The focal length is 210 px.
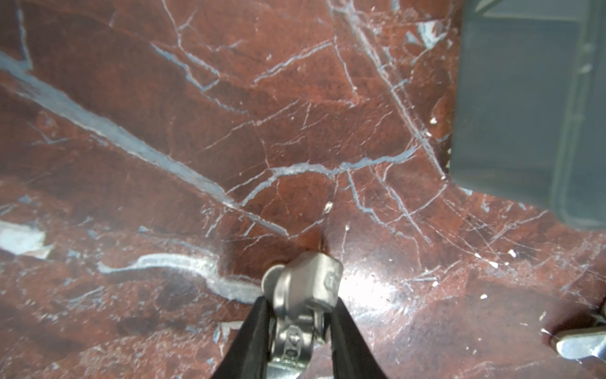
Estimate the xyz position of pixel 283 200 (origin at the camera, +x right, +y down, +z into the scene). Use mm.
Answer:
(-8, 5, 91)

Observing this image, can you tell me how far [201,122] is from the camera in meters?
0.082

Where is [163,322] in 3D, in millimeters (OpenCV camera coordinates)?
(-61, 55, 93)

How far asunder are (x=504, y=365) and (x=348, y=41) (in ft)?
0.603

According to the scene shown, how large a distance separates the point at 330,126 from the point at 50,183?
4.27 inches

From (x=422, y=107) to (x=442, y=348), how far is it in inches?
4.66

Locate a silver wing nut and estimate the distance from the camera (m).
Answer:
[308, 279], 0.082 m

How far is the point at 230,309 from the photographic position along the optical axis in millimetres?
96

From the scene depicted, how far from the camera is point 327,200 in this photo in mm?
94

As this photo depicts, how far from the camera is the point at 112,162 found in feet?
0.265

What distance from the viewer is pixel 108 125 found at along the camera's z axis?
0.258 ft

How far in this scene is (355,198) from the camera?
95 mm

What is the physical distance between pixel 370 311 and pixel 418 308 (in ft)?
0.086

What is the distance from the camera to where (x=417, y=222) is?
10.1 cm

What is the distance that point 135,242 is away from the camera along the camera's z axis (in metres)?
0.087
